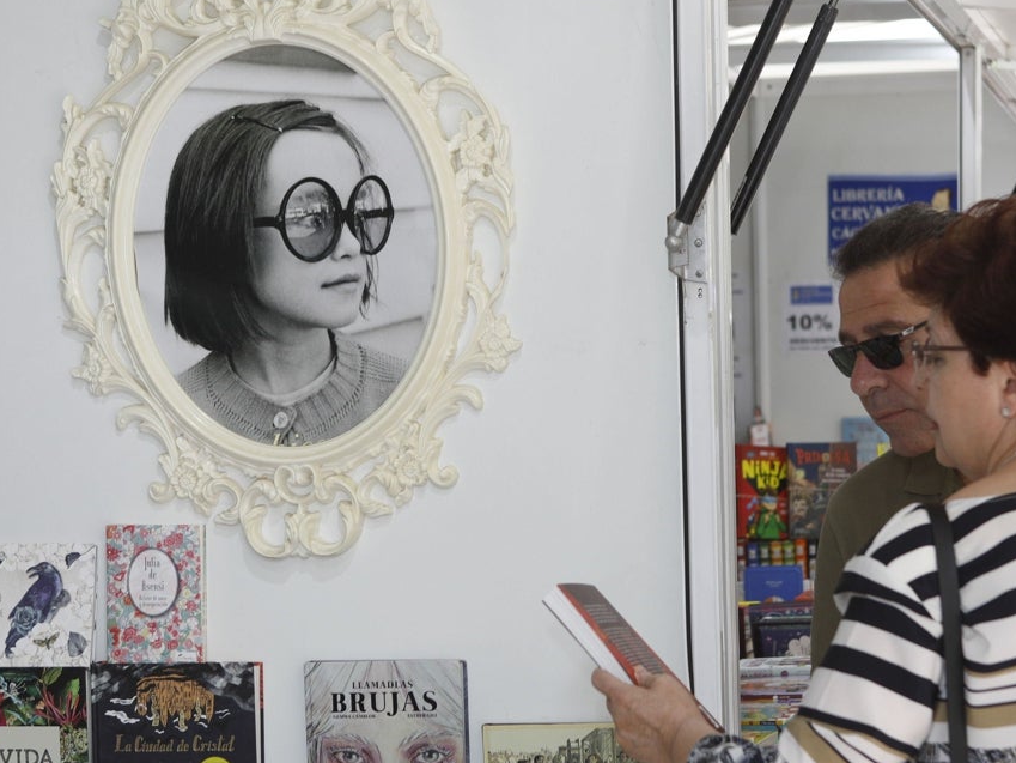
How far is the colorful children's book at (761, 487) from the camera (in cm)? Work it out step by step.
Edge pixels: (761, 446), (762, 541)
True size ≈ 29.8 cm
Apparent size = √((762 - 761)² + (541 - 446)²) = 95 px
Focal length ≈ 1490 px
Distance from the camera = focal length · true size / apparent size = 1490 · 29.8 / 95 = 467.4 cm
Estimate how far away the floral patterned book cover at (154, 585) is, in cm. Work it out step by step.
Edge pixels: (154, 524), (154, 663)
True size ≈ 23.5 cm
Apparent size = 663 - 524 = 139 px
Distance from the camera = focal length · true size / apparent size = 1490 · 23.5 / 139 = 251.9 cm
